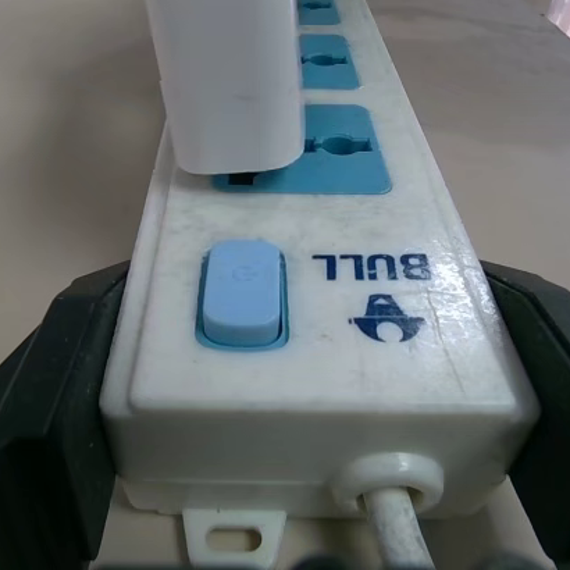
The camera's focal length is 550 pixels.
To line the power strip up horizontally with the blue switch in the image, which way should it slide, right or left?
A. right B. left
B.
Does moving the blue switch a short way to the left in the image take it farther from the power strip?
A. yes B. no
A.
